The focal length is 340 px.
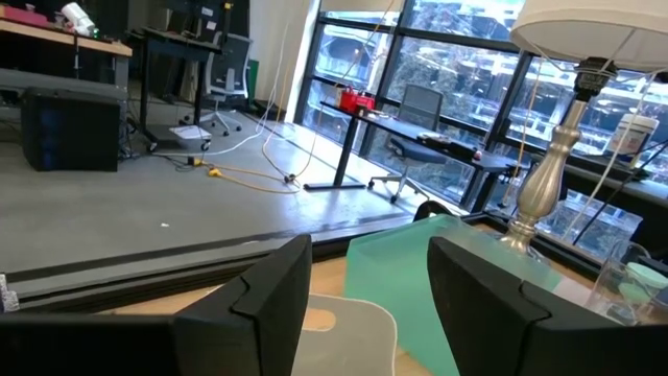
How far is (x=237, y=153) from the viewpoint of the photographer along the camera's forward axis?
3265 millimetres

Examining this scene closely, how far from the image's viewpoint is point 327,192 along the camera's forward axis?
2983 millimetres

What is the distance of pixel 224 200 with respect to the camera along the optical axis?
2347 millimetres

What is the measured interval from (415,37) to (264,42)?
202.8cm

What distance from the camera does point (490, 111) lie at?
129.27 inches

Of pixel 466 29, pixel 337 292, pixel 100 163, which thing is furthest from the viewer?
pixel 466 29

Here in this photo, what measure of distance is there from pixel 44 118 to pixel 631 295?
2.667 metres

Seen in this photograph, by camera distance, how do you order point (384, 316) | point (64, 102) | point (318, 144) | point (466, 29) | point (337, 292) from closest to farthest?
point (384, 316) < point (337, 292) < point (64, 102) < point (466, 29) < point (318, 144)

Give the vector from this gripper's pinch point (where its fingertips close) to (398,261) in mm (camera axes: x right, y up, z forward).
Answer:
(74, -78, 358)

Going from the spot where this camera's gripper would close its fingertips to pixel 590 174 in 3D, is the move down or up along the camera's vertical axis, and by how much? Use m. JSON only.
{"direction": "up", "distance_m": 0.067}

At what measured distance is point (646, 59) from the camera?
421 millimetres

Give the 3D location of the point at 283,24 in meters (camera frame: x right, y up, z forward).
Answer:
(-0.717, 2.223, 4.484)

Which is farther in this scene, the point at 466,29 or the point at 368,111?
the point at 466,29

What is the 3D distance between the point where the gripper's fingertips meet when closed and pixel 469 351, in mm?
42

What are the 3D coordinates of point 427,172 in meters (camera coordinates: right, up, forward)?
(0.968, 0.198, 3.626)

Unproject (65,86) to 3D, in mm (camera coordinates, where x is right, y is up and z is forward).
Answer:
(-1761, 681, 2164)

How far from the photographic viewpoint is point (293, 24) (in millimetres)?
4495

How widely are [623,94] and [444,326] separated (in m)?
3.247

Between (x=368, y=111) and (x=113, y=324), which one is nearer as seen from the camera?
(x=113, y=324)

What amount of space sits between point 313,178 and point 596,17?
2.864m

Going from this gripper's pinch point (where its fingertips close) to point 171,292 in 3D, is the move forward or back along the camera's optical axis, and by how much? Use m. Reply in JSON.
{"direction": "forward", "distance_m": 0.214}

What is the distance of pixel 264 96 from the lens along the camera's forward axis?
4783 mm

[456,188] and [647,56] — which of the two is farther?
[456,188]

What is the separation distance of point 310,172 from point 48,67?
209.6cm

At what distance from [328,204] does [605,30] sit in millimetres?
2434

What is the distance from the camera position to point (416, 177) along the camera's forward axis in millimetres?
3707

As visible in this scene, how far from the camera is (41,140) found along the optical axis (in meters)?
2.005
